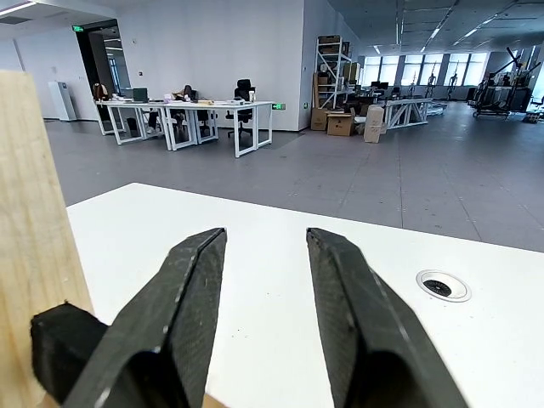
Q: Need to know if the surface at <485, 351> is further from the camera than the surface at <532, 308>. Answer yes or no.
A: No
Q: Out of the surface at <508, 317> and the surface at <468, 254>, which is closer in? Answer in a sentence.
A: Of the surface at <508, 317> and the surface at <468, 254>, the lower depth value goes to the surface at <508, 317>.
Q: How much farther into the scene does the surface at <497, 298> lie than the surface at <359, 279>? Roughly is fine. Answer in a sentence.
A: Measured from the camera, the surface at <497, 298> sits behind the surface at <359, 279> by 23 centimetres.
